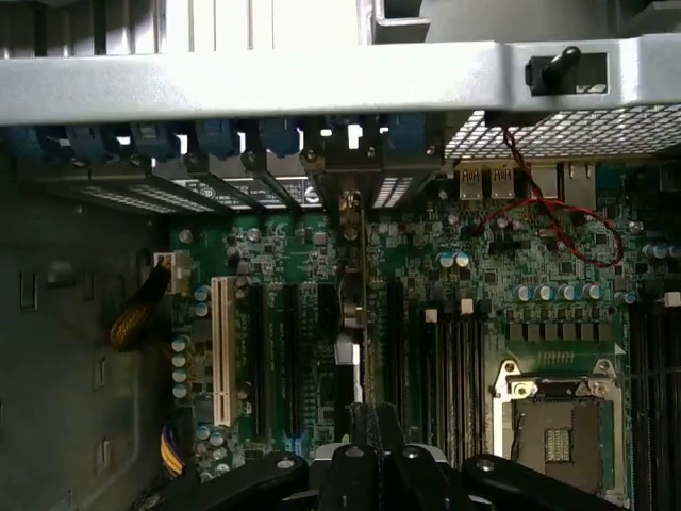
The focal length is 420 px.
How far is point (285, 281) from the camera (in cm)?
25.4
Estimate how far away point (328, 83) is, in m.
0.10
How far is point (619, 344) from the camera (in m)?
0.25
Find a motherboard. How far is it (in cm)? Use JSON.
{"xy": [502, 329], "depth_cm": 25.0}
